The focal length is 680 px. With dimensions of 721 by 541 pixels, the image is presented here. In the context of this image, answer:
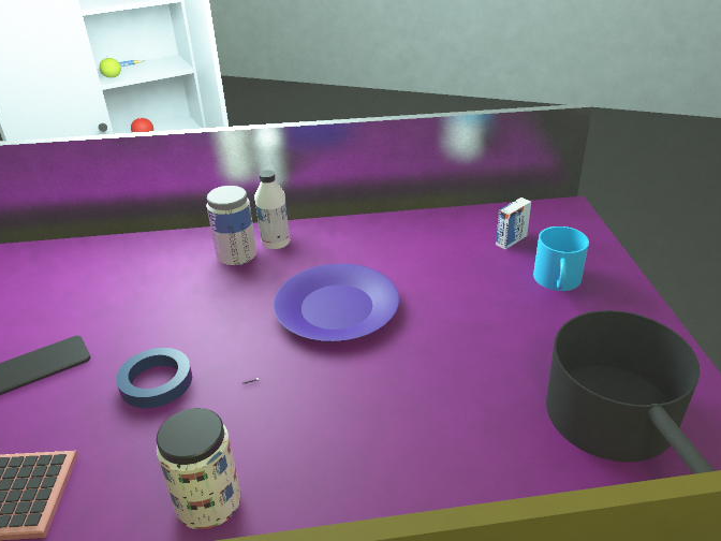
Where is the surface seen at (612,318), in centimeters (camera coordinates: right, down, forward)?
(38.9, 7.4, 103.1)

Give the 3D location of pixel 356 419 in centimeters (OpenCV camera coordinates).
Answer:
(-0.5, 22.3, 102.1)

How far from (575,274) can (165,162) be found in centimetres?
86.7

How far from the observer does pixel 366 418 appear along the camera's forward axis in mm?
1022

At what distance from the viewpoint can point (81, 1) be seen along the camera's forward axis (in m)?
2.116

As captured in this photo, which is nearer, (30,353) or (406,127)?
(30,353)

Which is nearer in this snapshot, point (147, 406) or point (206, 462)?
point (206, 462)

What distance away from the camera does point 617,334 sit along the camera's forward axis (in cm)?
104.6

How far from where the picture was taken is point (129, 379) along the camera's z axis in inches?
42.82

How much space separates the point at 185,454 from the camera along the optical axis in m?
0.802

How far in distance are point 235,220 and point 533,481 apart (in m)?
0.719

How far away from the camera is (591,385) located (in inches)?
41.37

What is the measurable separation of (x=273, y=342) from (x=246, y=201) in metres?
0.299

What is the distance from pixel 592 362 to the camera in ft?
3.552

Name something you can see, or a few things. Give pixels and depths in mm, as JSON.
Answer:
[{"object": "jar", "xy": [199, 468], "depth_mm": 810}, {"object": "plate", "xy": [336, 302], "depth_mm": 1248}, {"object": "box", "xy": [513, 222], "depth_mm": 1351}, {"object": "phone", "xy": [37, 365], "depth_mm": 1134}]

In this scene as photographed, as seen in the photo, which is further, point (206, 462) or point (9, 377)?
point (9, 377)

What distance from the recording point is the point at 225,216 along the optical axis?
4.229ft

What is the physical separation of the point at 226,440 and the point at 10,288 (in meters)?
0.718
